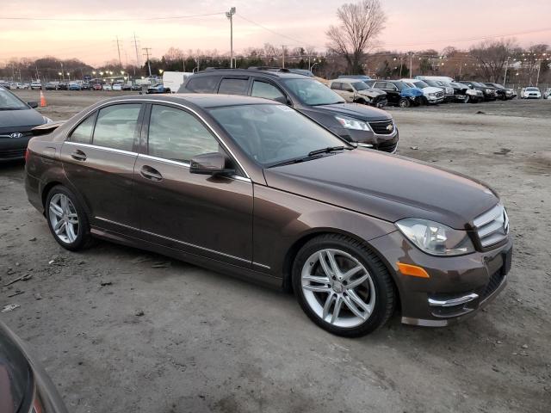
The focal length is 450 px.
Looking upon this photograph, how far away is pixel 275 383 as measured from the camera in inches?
107

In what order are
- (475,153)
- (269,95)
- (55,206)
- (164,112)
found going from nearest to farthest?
(164,112) < (55,206) < (269,95) < (475,153)

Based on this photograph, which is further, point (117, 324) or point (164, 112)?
point (164, 112)

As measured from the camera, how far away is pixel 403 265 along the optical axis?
111 inches

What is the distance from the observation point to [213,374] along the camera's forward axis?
280 cm

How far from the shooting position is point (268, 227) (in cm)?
334

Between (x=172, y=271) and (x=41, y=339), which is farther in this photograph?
(x=172, y=271)

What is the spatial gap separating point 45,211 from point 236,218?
2639 millimetres

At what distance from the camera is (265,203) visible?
3.32 meters

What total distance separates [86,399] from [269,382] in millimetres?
1055

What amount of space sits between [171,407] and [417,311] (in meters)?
1.59

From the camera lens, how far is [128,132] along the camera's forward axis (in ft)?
13.7

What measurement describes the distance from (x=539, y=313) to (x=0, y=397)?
3593 mm

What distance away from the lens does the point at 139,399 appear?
260 cm

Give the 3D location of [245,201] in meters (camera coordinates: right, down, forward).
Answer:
(-0.22, -0.04, 3.41)

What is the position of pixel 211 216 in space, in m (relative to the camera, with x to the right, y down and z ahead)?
(-0.51, 0.08, 3.60)

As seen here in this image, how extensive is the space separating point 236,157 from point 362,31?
7881 cm

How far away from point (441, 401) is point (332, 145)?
2406 mm

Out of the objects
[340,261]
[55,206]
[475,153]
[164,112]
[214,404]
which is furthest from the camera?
[475,153]

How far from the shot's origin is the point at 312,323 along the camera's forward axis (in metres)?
3.36

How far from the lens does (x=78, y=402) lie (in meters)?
2.58

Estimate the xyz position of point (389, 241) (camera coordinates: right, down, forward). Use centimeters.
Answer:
(72, 22, 287)

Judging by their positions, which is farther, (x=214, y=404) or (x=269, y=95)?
(x=269, y=95)
